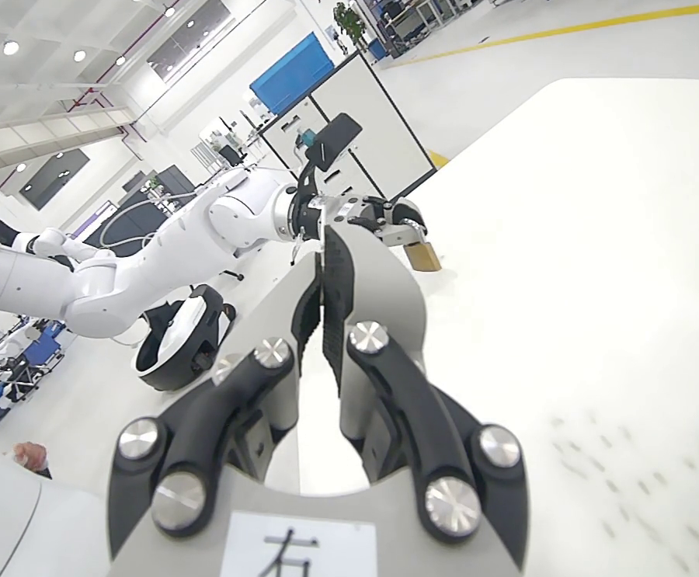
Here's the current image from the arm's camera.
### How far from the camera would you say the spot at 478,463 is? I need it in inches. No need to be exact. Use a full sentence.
The spot at 478,463 is at a depth of 3 in.

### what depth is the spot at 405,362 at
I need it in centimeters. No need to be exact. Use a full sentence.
The spot at 405,362 lies at roughly 9 cm from the camera.

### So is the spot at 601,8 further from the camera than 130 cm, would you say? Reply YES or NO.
YES

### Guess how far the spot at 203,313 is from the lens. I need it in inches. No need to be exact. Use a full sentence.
The spot at 203,313 is at a depth of 83 in.

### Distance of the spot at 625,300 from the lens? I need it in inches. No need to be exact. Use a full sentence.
The spot at 625,300 is at a depth of 12 in.

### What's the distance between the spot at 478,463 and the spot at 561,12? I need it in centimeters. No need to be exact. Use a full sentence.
The real-world distance between the spot at 478,463 and the spot at 561,12 is approximately 406 cm.

